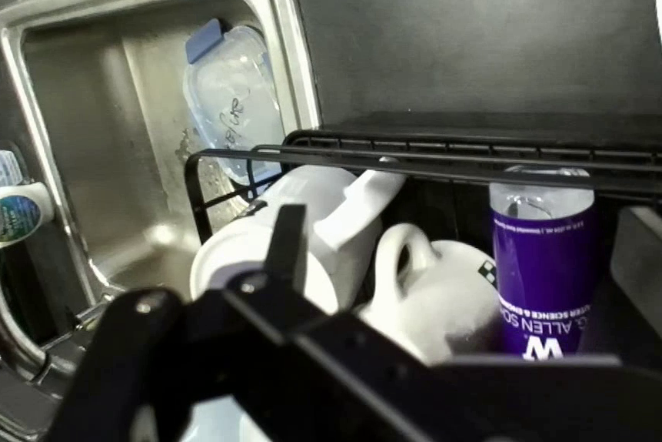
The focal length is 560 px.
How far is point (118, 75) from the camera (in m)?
0.817
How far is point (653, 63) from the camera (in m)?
0.300
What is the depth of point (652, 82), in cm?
30.4
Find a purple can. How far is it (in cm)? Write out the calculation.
Location: (544, 250)
Opposite edges: (496, 272), (598, 265)
Apparent span = √((598 - 496)² + (272 - 265)²) = 102 px
Actual span ≈ 4.8 cm
Depth = focal length × actual span / apparent span = 560 × 4.8 / 102 = 26.4 cm
